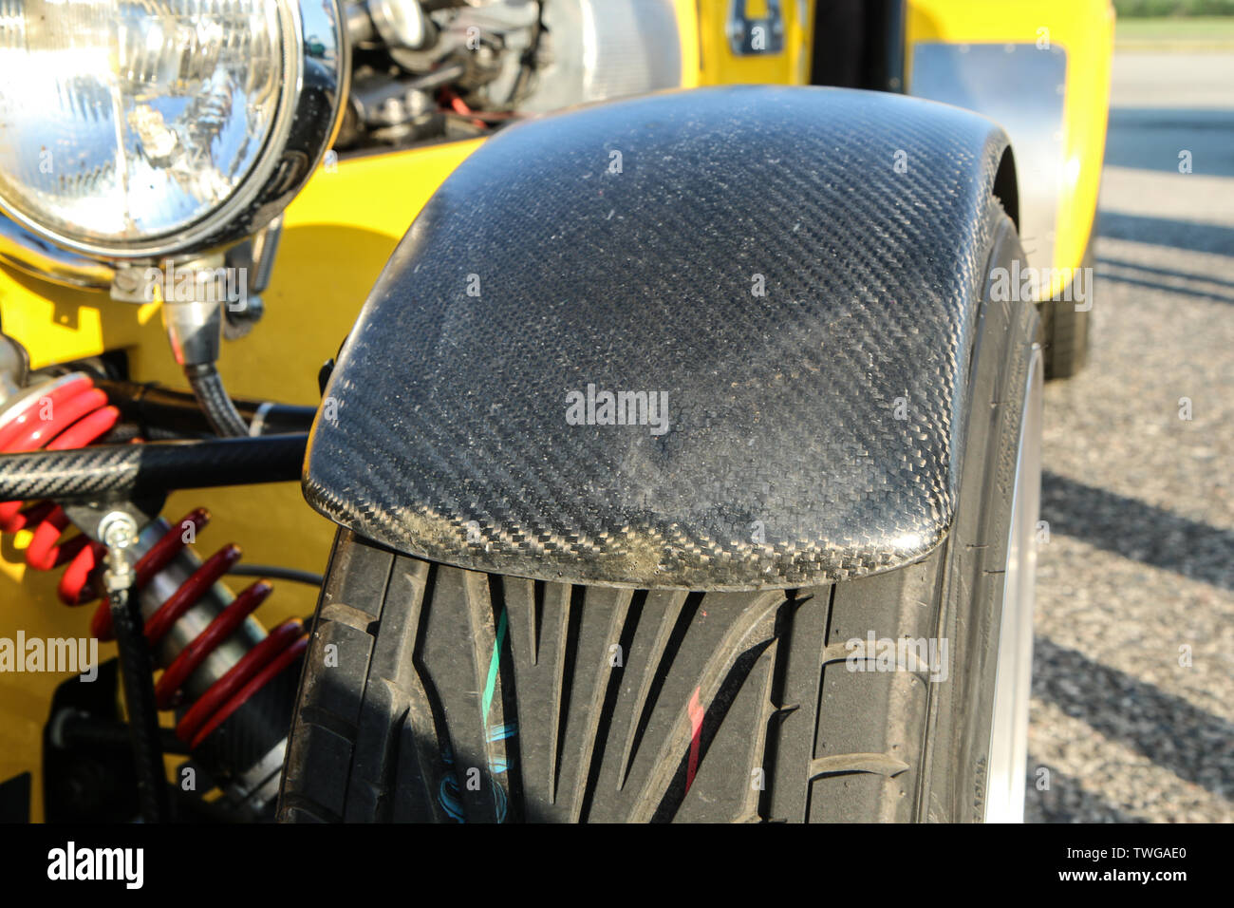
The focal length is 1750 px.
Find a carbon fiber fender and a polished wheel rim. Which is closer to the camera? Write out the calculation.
Carbon fiber fender: pixel (674, 344), depth ≈ 53.9 cm
Polished wheel rim: pixel (1018, 617), depth ≈ 74.7 cm
Depths: 53.9 < 74.7
Closer to the camera: carbon fiber fender
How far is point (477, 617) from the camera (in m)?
0.556
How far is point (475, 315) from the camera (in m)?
0.563
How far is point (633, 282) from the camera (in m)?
0.557
